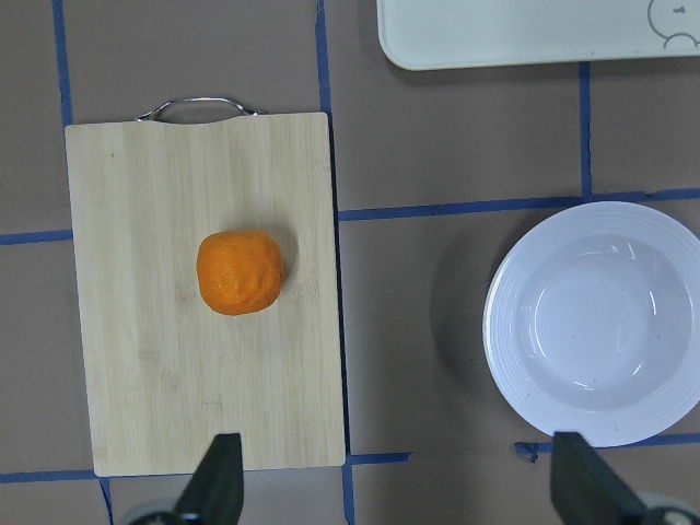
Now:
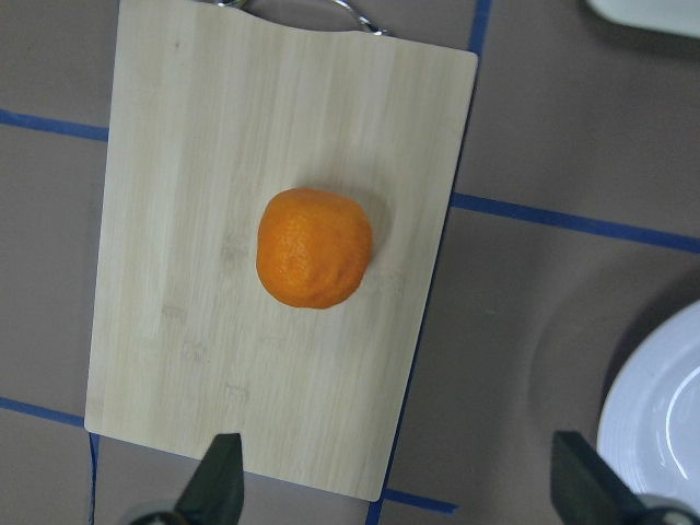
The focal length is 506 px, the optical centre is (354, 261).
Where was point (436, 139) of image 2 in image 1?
[313, 175]
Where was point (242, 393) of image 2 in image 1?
[217, 406]
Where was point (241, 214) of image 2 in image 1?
[185, 265]
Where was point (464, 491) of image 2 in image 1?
[411, 440]
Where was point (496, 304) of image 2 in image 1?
[390, 283]
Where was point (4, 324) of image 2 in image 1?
[13, 404]
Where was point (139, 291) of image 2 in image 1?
[118, 345]
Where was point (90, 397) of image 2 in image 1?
[94, 446]
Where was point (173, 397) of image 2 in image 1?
[162, 426]
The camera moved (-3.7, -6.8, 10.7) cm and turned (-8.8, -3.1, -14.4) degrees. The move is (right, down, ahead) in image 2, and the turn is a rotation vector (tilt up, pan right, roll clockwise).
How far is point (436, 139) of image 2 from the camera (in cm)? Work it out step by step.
Same point in image 1: (313, 175)
Lens distortion: small
With the camera's turn undone = (313, 175) rotated by (8.8, 3.1, 14.4) degrees = (373, 89)
Shift in x = 373 - 436 = -63 px
Pixels from centre = 373 - 354 = 19 px
Depth = (focal length * move right - pixels from centre * move ahead) / shift = (506 * (-3.7) - 19 * 10.7) / (-63) = (-1872.2 - 203.3) / (-63) = -2075.5 / (-63) = 32.9 cm
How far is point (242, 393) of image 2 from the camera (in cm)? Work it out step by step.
Same point in image 1: (217, 406)
Lens distortion: small
With the camera's turn undone = (217, 406) rotated by (8.8, 3.1, 14.4) degrees = (228, 291)
Shift in y = 291 - 393 = -102 px
Pixels from centre = 291 - 261 = 30 px
Depth = (focal length * move down - pixels from centre * move ahead) / shift = (506 * (-6.8) - 30 * 10.7) / (-102) = (-3440.8 - 321) / (-102) = -3761.8 / (-102) = 36.9 cm
